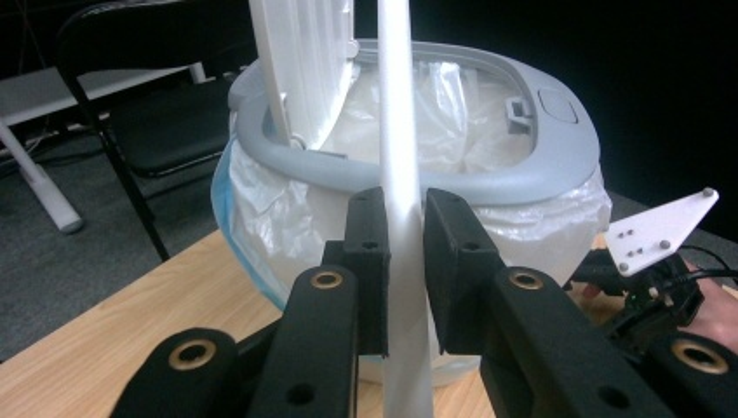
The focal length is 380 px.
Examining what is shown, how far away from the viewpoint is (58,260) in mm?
1220

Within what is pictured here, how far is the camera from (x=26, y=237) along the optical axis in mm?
1290

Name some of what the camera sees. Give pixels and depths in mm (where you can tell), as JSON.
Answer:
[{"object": "thin white strip", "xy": [395, 175], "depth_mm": 109}, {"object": "clear liner bag", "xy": [453, 114]}]

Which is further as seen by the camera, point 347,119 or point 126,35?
point 126,35

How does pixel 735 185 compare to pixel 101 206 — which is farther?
pixel 101 206

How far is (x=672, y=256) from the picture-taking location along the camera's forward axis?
0.30 m

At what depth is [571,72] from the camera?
121.0 cm

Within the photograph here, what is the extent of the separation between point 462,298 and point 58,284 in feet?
4.80

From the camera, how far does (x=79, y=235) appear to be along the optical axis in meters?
1.29

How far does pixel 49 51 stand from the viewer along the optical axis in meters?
1.47

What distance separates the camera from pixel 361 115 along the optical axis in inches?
13.54

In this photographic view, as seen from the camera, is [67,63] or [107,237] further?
[107,237]

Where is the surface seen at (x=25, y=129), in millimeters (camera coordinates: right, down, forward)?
(-1498, -347, 1634)

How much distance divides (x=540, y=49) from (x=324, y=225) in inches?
51.50

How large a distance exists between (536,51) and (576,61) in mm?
128

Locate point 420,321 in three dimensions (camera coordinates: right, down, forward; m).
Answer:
(0.013, 0.029, 0.098)

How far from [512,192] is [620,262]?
19.8 centimetres

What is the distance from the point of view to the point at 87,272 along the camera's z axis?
3.877 feet
